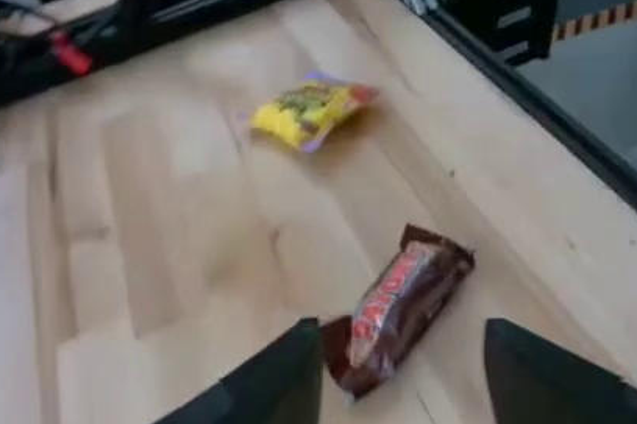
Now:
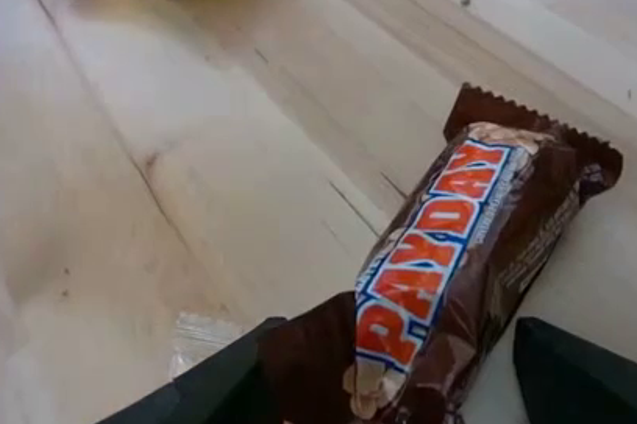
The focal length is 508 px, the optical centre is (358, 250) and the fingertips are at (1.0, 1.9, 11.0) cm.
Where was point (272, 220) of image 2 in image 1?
[326, 272]
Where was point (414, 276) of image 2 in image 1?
[376, 309]
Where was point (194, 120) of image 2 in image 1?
[299, 215]
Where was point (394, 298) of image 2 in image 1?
[367, 317]
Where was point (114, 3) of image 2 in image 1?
[272, 144]
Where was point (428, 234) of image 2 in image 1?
[383, 292]
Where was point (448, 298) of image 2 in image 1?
[387, 319]
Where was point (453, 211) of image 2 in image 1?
[395, 282]
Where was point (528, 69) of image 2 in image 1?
[465, 212]
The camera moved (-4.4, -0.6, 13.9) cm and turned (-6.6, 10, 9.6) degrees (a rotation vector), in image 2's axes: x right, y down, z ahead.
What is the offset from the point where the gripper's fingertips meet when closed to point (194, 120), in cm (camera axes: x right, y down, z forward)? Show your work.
In image 1: (299, 215)
Lens distortion: small
Corrected for the turn = (299, 215) rotated by (6.6, -10, -9.6) degrees = (195, 172)
Parallax in y = 172 - 120 = 52 px
Pixels from centre = 172 - 250 = -78 px
Depth = (focal length * move down - pixels from centre * move ahead) / parallax = (508 * (-0.6) - (-78) * 13.9) / 52 = (-304.8 - (-1084.2)) / 52 = 779.4 / 52 = 15.0 cm
Right of the camera = (x - centre x) * depth / focal length = (194 - 358) * 15.0 / 508 = -4.8 cm
Down from the camera = (y - centre y) * depth / focal length = (120 - 250) * 15.0 / 508 = -3.8 cm
Offset = (right, down, depth) - fingertips = (-4.8, -3.8, 15.0) - (1.0, 1.9, 11.0) = (-5.8, -5.7, 4.0) cm
Between the fingers? no
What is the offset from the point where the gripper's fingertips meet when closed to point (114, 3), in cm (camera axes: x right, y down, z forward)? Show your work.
In image 1: (272, 144)
Lens distortion: small
Corrected for the turn = (272, 144) rotated by (6.6, -10, -9.6) degrees = (150, 99)
Parallax in y = 99 - 3 = 96 px
Pixels from centre = 99 - 250 = -151 px
Depth = (focal length * move down - pixels from centre * move ahead) / parallax = (508 * (-0.6) - (-151) * 13.9) / 96 = (-304.8 - (-2098.9)) / 96 = 1794.1 / 96 = 18.7 cm
Right of the camera ~ -9.2 cm
Down from the camera ~ -9.3 cm
Offset = (right, down, depth) - fingertips = (-9.2, -9.3, 18.7) - (1.0, 1.9, 11.0) = (-10.2, -11.2, 7.7) cm
Between the fingers? no
